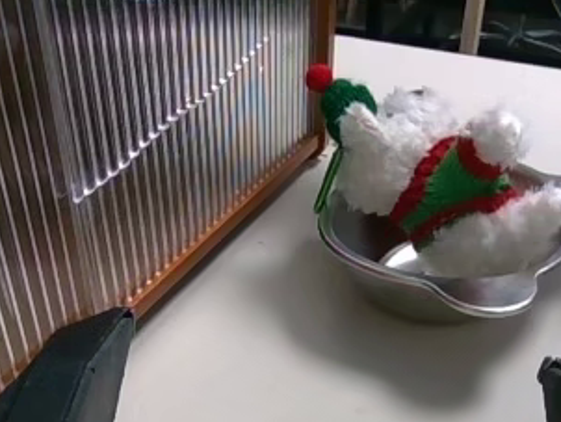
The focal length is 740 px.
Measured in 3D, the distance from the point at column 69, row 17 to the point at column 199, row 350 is 0.147 metres.
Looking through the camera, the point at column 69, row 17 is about 0.253 metres away.
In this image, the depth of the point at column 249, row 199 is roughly 0.401 metres.
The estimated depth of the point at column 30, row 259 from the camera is 0.260 metres.
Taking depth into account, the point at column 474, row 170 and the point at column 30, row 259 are 0.192 metres apart.
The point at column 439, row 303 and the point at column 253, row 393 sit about 0.092 metres from each other.
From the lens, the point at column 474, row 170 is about 0.330 metres away.
